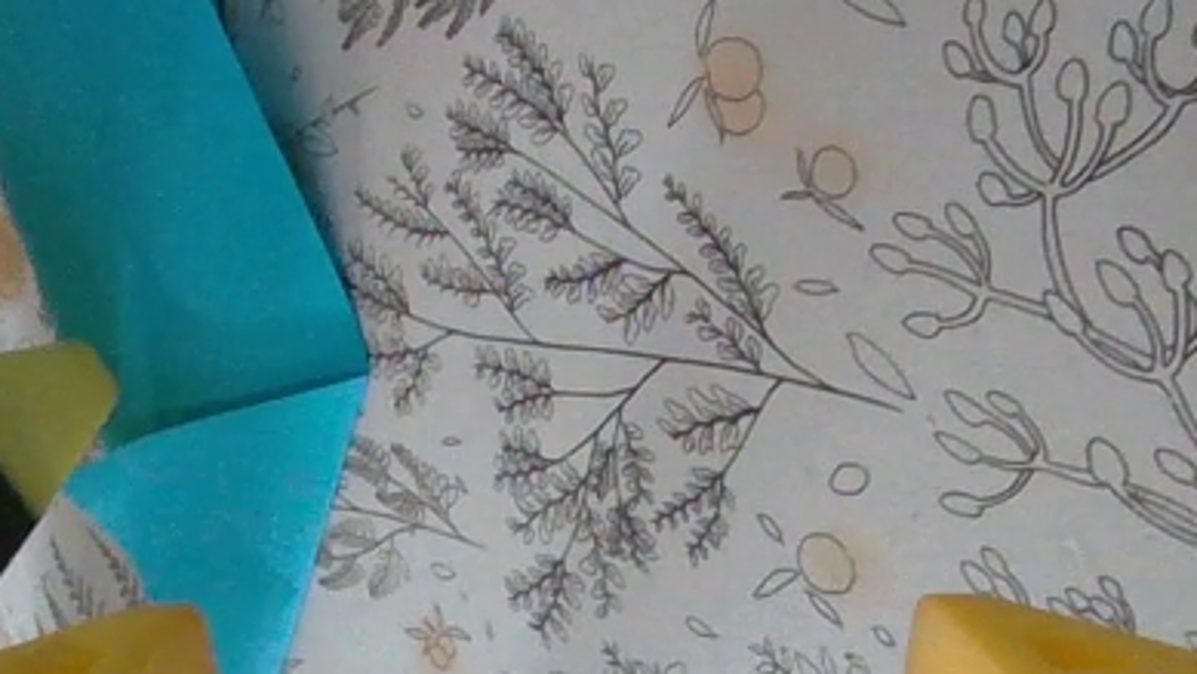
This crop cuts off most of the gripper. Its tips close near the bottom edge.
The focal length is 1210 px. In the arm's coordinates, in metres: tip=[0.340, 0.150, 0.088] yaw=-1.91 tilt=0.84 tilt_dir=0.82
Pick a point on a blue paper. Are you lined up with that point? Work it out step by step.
Blue paper: at (152, 195)
Spot straight below the gripper: (1000, 427)
Offset right in the picture: about -0.176 m
Offset up in the picture: about 0.017 m
Picture right, in the arm's axes = (cos(yaw), sin(yaw)) = (cos(-1.91), sin(-1.91)) = (-0.333, -0.943)
Picture up, in the arm's axes = (-sin(yaw), cos(yaw)) = (0.943, -0.333)
Move = offset right * picture right + offset up * picture up = -0.176 * (-0.333, -0.943) + 0.017 * (0.943, -0.333) = (0.075, 0.160) m
Goal = tip + move = (0.340, 0.150) + (0.075, 0.160) = (0.415, 0.310) m
Distance to move = sqrt(0.075^2 + 0.160^2) = 0.177 m
Lined up (within 0.02 m)? 0.177 >= 0.02, so no
